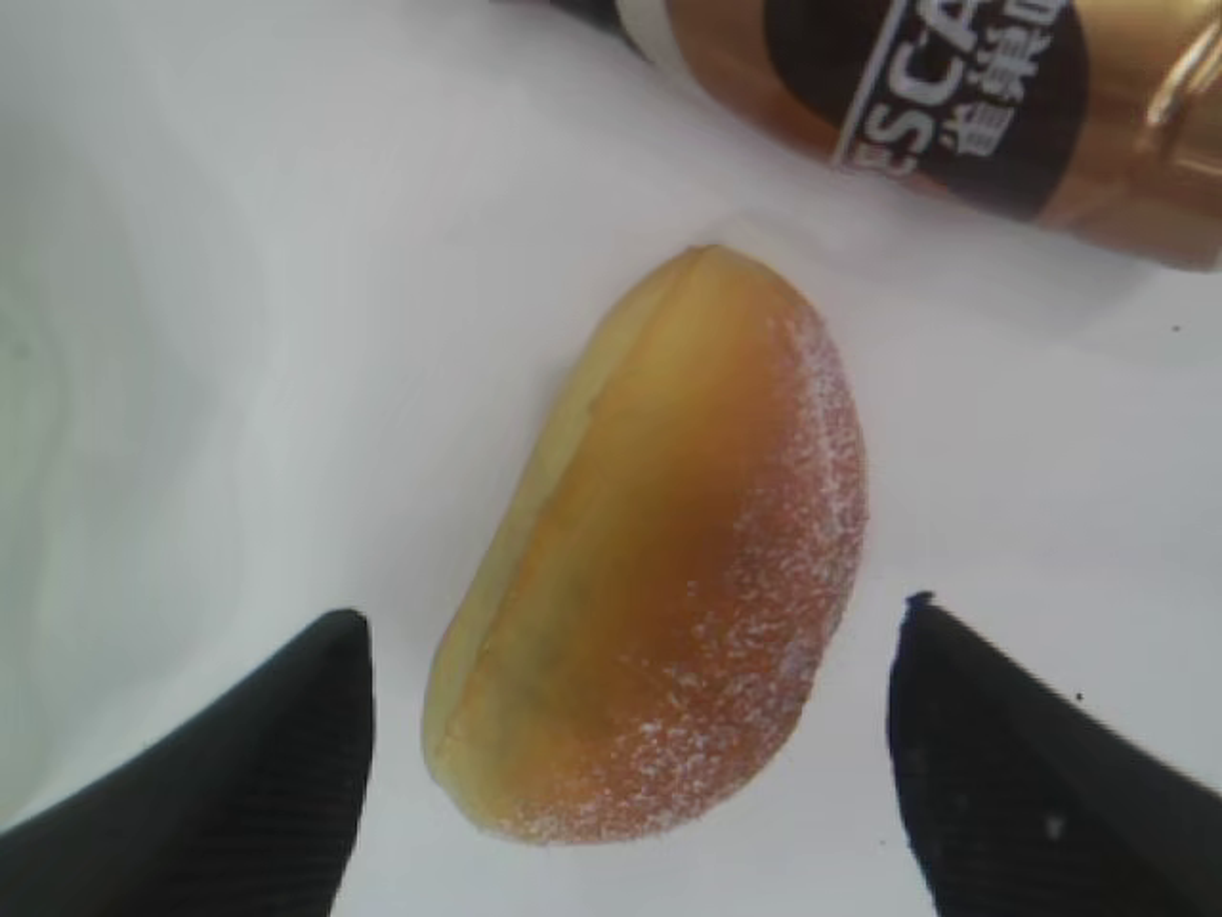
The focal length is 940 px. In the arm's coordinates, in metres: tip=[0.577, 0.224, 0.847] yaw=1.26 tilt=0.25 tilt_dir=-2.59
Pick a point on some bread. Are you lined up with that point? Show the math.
Bread: at (659, 575)
Spot straight below the gripper: (654, 609)
Error right in the picture ≈ 0.001 m
Error up in the picture ≈ 0.006 m
Picture right, in the arm's axes = (cos(yaw), sin(yaw)) = (cos(1.26), sin(1.26)) = (0.306, 0.952)
Picture up, in the arm's axes = (-sin(yaw), cos(yaw)) = (-0.952, 0.306)
Move = error right × picture right + error up × picture up = 0.001 × (0.306, 0.952) + 0.006 × (-0.952, 0.306) = (-0.005, 0.003) m
New position = tip + move = (0.577, 0.224) + (-0.005, 0.003) = (0.572, 0.227) m
Distance to move = √((-0.005)² + 0.003²) = 0.006 m
Lined up (within 0.02 m)? 0.006 < 0.02, so yes
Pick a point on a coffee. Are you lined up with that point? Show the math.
Coffee: at (955, 98)
Spot straight below the gripper: (654, 609)
Error right in the picture ≈ 0.039 m
Error up in the picture ≈ 0.074 m
Picture right, in the arm's axes = (cos(yaw), sin(yaw)) = (cos(1.26), sin(1.26)) = (0.306, 0.952)
Picture up, in the arm's axes = (-sin(yaw), cos(yaw)) = (-0.952, 0.306)
Move = error right × picture right + error up × picture up = 0.039 × (0.306, 0.952) + 0.074 × (-0.952, 0.306) = (-0.059, 0.060) m
New position = tip + move = (0.577, 0.224) + (-0.059, 0.060) = (0.518, 0.284) m
Distance to move = √((-0.059)² + 0.060²) = 0.084 m
Lined up (within 0.02 m)? 0.084 ≥ 0.02, so no
